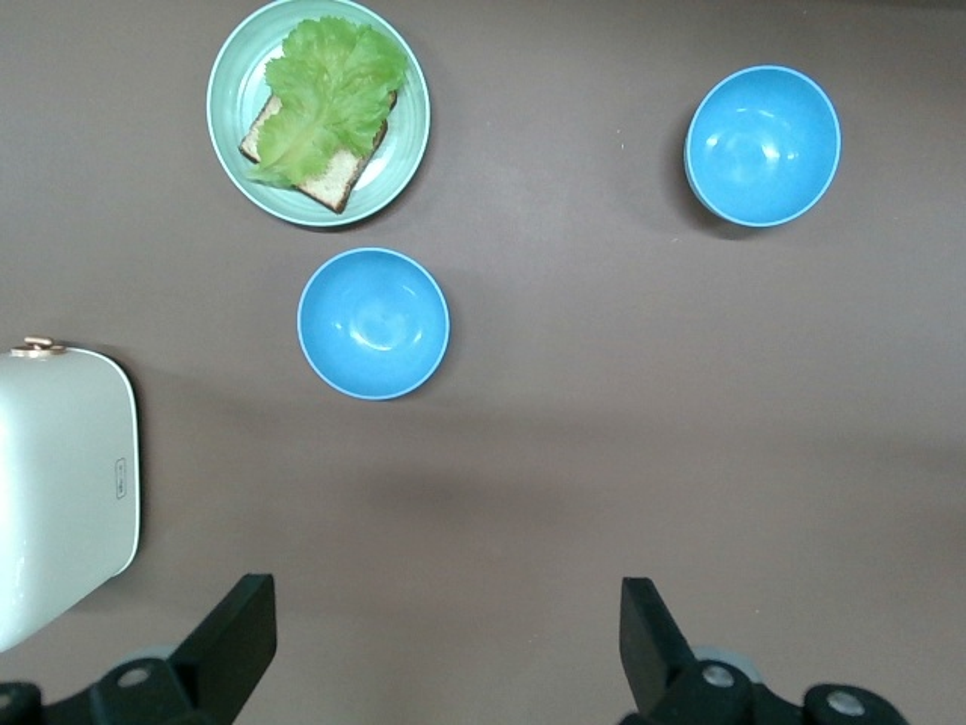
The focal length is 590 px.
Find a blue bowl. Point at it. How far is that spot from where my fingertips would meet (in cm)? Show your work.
Where the fingertips would meet: pixel (450, 590), depth ≈ 16.4 cm
Blue bowl: pixel (762, 147), depth ≈ 54.3 cm
Ahead = object depth - fingertip depth = 54.3 - 16.4 = 37.9 cm
Right of the fingertips ≈ 26.8 cm
Down from the fingertips ≈ -27.0 cm
Total distance = √(ahead² + right² + down²) = √(37.9² + 26.8² + (-27.0)²) = 53.7 cm
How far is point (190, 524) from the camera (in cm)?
59.8
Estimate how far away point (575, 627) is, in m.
0.615
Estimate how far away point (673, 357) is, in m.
0.579
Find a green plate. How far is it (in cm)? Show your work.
Location: (239, 91)
Opposite edges: (207, 113), (429, 113)
Size in pixels = 429 - 207 = 222 px
Actual size ≈ 20.0 cm
Distance = focal length · actual size / size in pixels = 590 · 20.0 / 222 = 53.2 cm
